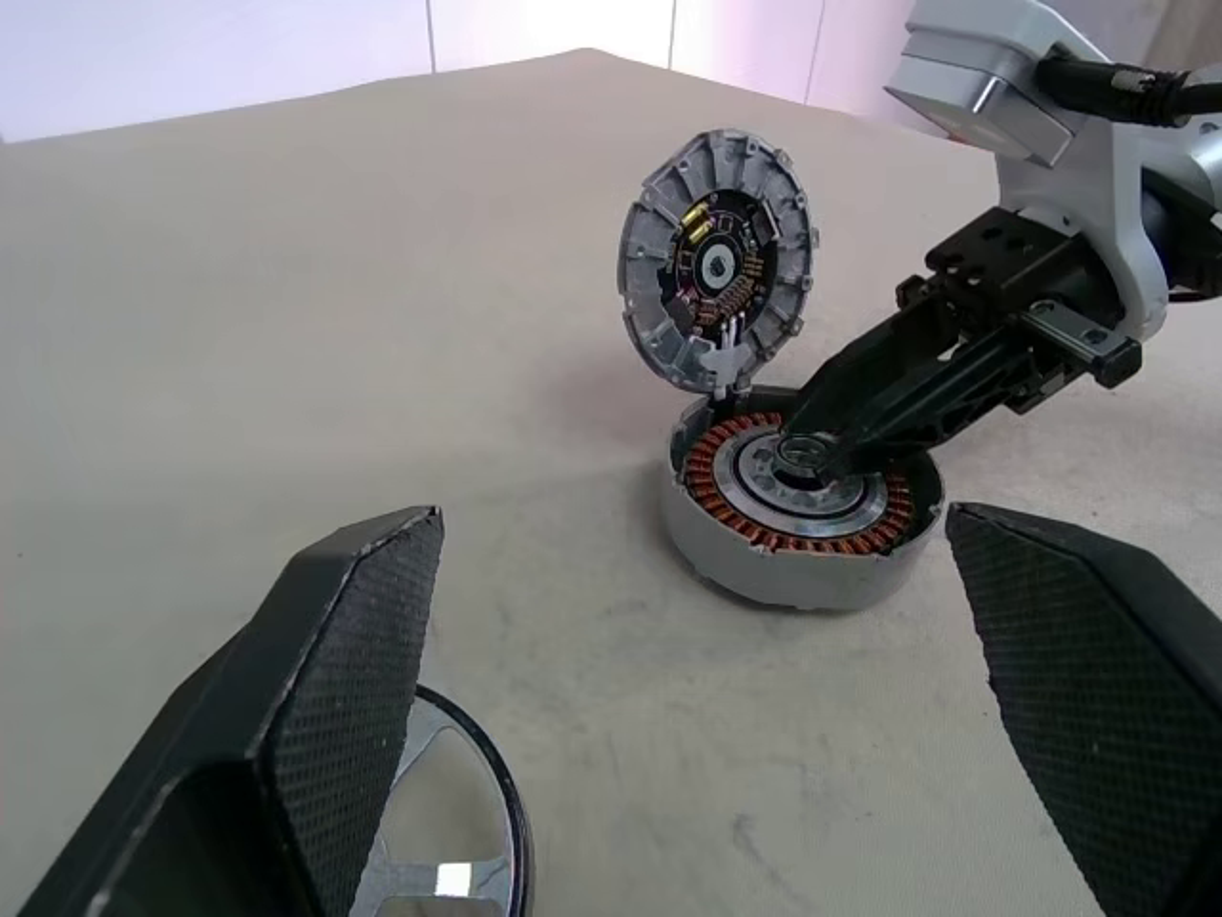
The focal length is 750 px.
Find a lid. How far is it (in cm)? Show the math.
Location: (718, 239)
Edges: (697, 390), (734, 130)
Size in the image = √((734 - 697)² + (390 - 130)²) = 263 px
Physical size ≈ 8.4 cm
Distance = focal length × physical size / size in the image = 750 × 8.4 / 263 = 24.0 cm
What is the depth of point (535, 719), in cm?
20.1
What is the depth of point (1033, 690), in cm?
8.2
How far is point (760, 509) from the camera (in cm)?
23.4
